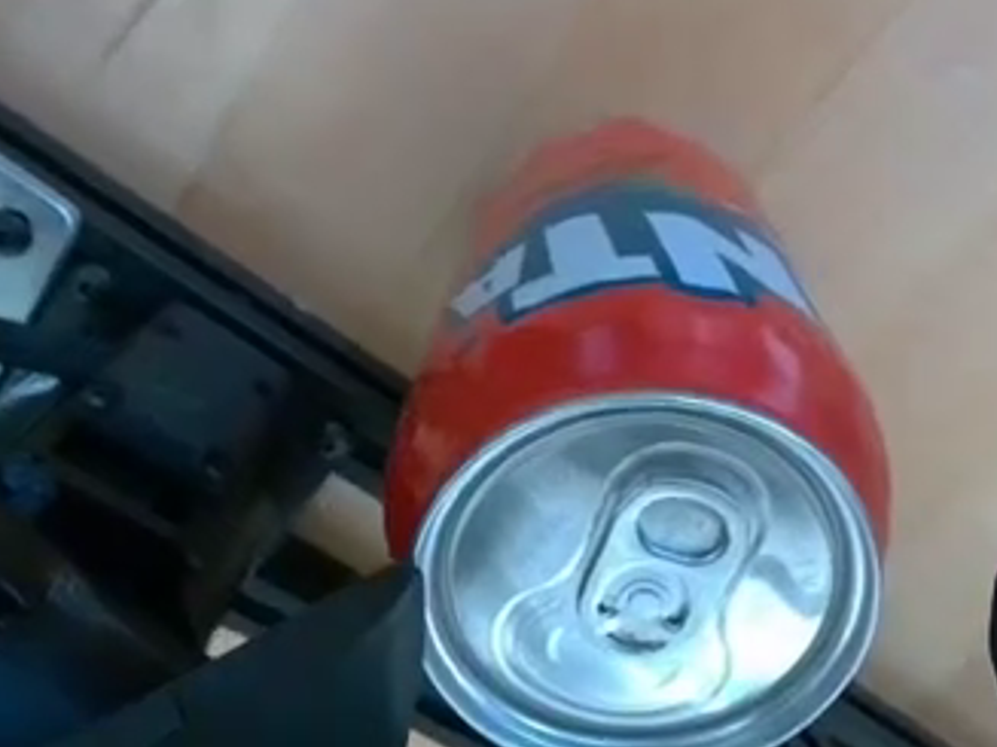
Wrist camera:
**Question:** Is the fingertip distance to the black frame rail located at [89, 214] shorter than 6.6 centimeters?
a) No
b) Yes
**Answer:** a) No

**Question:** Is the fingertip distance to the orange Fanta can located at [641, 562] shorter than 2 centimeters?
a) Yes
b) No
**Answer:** a) Yes

